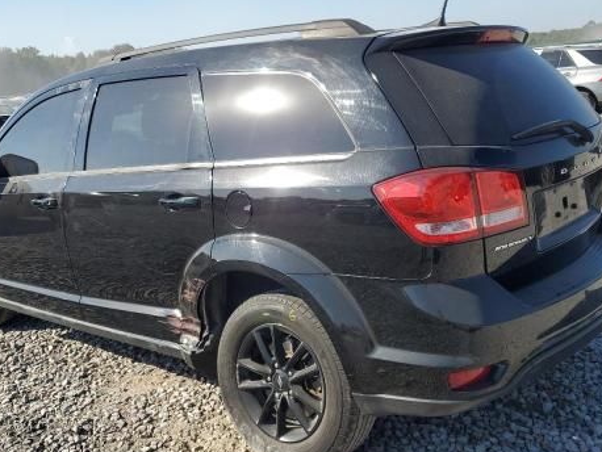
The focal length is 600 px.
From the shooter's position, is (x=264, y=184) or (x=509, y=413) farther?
(x=509, y=413)

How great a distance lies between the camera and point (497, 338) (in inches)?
83.8

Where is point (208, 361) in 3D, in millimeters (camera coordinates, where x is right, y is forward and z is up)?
(-448, 2843, -658)

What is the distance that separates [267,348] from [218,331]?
305mm

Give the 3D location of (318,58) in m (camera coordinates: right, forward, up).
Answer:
(0.07, 2.44, 0.68)

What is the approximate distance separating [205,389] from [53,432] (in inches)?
32.4

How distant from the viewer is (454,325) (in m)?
2.10

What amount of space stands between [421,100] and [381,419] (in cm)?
157

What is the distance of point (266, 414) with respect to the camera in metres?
2.66

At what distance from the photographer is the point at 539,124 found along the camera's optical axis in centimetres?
247

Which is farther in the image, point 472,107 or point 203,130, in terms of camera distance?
point 203,130

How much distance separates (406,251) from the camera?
213cm

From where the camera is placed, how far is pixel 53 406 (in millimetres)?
3204

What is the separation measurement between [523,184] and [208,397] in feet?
6.44

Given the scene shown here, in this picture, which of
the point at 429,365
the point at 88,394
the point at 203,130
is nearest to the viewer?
the point at 429,365

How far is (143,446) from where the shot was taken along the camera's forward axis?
111 inches

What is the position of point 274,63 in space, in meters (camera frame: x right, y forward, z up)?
(-0.12, 2.56, 0.69)

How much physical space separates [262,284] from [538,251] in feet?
3.70

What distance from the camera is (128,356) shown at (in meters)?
3.77

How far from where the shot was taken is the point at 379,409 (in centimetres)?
229

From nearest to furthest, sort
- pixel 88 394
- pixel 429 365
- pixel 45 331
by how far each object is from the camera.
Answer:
pixel 429 365 < pixel 88 394 < pixel 45 331

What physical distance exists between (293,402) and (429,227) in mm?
994

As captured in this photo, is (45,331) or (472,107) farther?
(45,331)
